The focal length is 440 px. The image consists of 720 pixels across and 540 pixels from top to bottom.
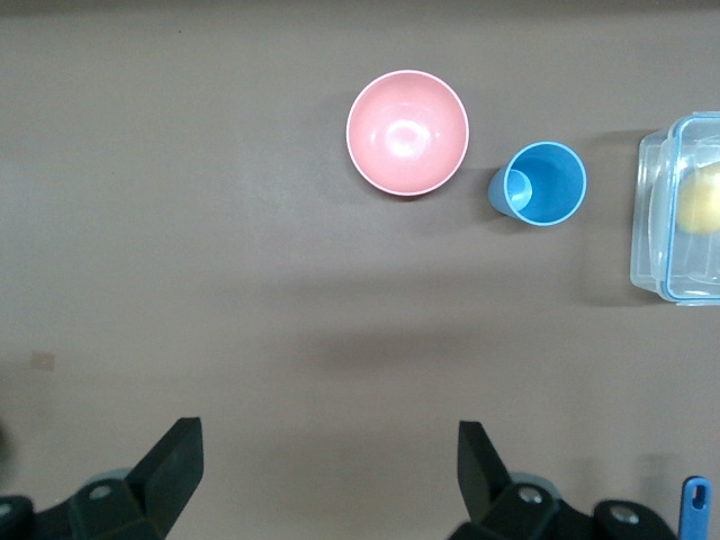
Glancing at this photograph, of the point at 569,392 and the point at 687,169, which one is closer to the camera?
the point at 687,169

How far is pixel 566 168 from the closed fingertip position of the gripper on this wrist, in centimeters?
40.1

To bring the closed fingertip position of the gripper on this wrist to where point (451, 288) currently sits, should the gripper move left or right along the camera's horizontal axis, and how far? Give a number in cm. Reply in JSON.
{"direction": "right", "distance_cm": 12.3}

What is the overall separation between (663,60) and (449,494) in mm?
612

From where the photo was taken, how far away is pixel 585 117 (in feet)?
1.739

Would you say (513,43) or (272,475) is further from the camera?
(272,475)

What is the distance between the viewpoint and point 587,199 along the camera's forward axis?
541mm

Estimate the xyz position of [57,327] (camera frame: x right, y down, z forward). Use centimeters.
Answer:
(-39.4, 7.3, 55.7)

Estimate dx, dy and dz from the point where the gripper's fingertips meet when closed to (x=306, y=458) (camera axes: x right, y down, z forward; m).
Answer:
(-0.064, 0.188, 0.412)

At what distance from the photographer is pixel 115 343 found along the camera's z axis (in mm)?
559

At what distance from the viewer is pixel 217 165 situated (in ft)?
1.759

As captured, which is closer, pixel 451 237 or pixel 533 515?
pixel 533 515

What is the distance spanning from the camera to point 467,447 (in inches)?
5.20

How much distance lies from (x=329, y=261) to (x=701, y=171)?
0.446 m

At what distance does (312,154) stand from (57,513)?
1.560 ft

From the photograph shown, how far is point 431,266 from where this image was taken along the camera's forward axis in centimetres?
54.9

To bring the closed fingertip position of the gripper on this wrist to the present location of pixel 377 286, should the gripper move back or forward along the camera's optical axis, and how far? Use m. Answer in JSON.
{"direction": "forward", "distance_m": 0.388}

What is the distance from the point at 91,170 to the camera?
0.536 metres

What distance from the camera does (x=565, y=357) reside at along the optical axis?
56.2 centimetres

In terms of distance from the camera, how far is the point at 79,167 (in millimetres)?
536

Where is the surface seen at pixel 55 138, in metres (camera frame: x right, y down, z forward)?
(-0.379, -0.164, 0.532)

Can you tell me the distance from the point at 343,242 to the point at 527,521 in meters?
0.464

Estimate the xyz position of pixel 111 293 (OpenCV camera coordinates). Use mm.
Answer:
(-321, 27, 552)

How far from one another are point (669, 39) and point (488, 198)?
289mm

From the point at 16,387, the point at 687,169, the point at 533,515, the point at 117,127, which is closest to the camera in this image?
the point at 533,515

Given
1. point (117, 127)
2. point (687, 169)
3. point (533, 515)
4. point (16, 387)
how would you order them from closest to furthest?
1. point (533, 515)
2. point (687, 169)
3. point (117, 127)
4. point (16, 387)

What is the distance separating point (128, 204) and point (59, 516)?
1.675 ft
